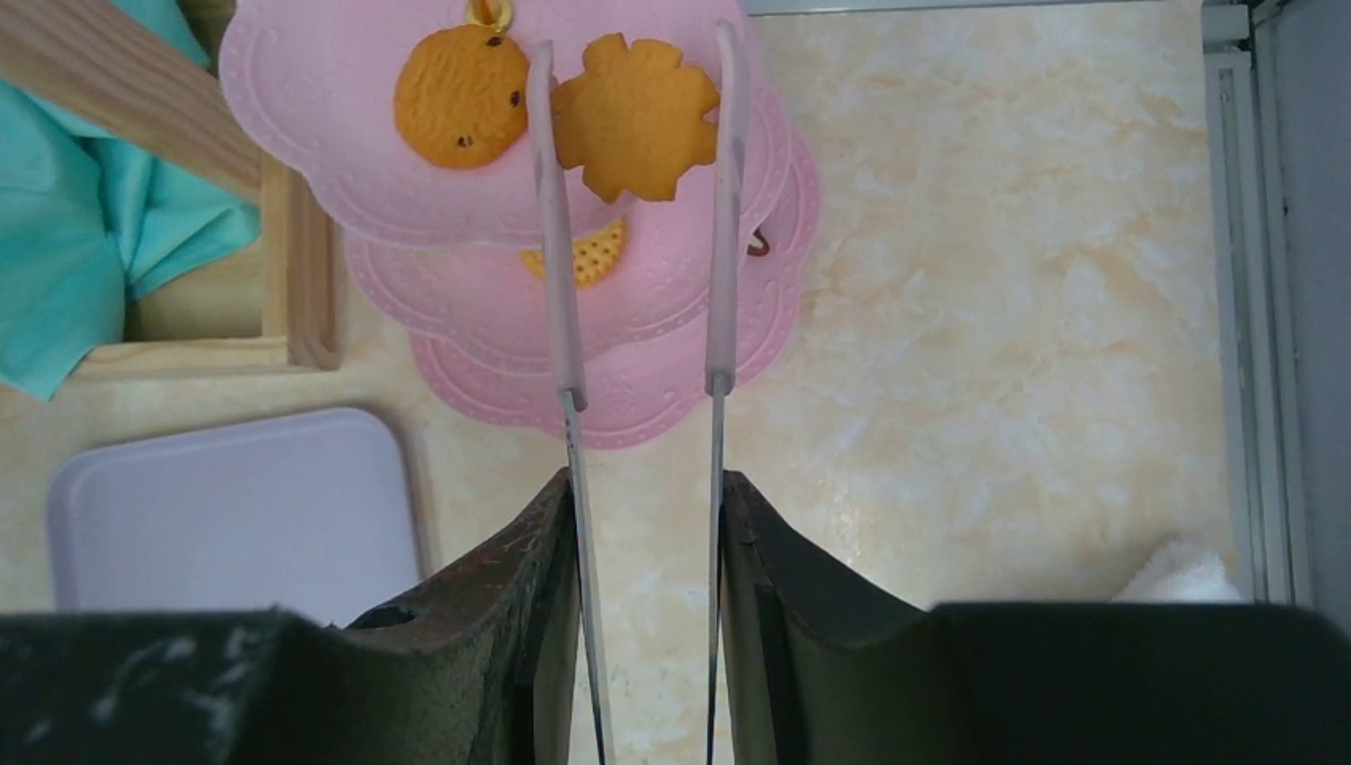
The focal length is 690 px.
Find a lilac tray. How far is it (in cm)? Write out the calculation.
Pixel: (241, 517)
Edges: (52, 564), (409, 504)
Span in pixels = √((409 - 52)² + (564 - 504)²) = 362 px
Physical span ≈ 22.0 cm
Distance = focal length × physical span / span in pixels = 690 × 22.0 / 362 = 41.9 cm
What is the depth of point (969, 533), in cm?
39.7
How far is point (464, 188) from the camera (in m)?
0.202
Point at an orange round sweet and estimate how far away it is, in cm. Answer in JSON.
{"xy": [462, 78], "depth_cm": 19.8}
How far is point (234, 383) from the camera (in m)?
0.418
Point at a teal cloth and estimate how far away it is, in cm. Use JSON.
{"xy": [115, 222], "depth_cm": 39.9}
